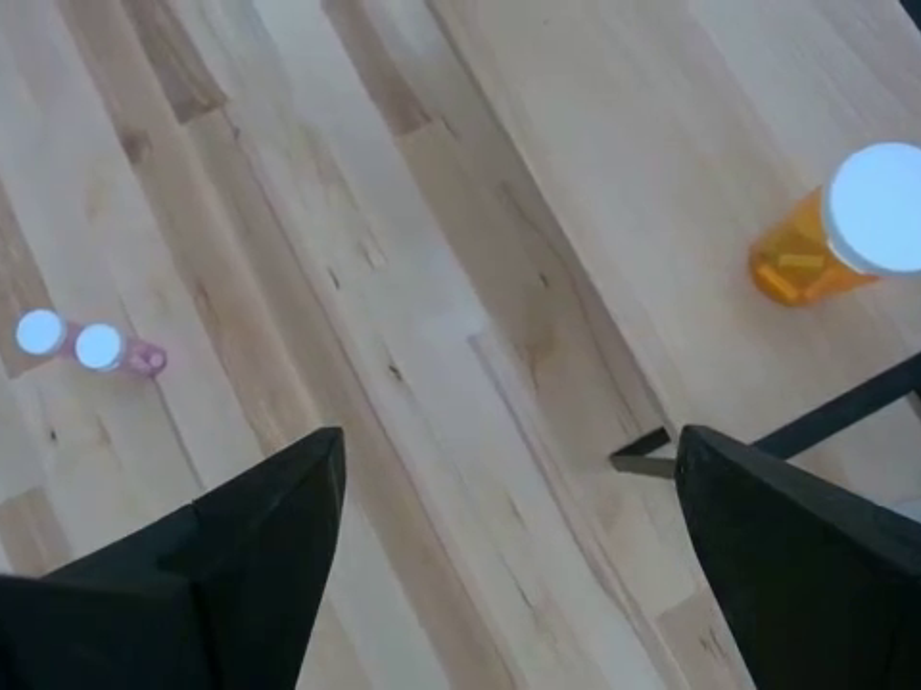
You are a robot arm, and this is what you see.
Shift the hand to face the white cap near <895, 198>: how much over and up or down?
right by 13.6 centimetres / up by 3.0 centimetres

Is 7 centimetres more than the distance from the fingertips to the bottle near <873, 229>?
no

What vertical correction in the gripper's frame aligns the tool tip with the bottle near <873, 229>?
up by 2.0 centimetres

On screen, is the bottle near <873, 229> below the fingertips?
no

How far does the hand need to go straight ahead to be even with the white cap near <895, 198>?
11.5 centimetres

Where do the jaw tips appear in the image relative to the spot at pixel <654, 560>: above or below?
above

